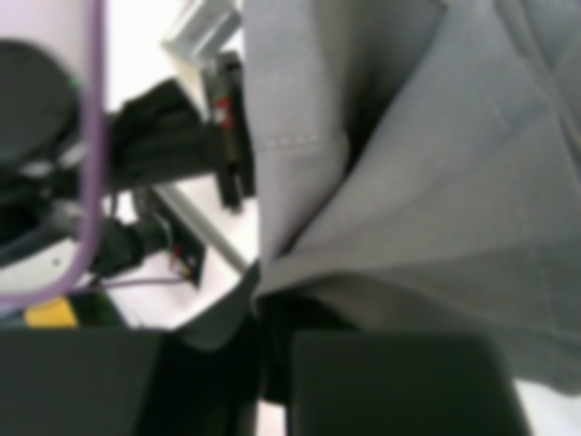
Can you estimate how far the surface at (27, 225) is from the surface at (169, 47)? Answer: 148 mm
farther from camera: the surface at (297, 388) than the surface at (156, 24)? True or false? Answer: false
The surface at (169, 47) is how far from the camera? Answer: 177 mm
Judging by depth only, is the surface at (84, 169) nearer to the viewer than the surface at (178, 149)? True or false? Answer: true
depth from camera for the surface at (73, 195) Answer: 226 mm
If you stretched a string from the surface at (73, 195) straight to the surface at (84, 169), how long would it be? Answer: 36 mm
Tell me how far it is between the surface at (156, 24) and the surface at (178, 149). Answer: 293 mm
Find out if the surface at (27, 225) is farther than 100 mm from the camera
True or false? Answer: true
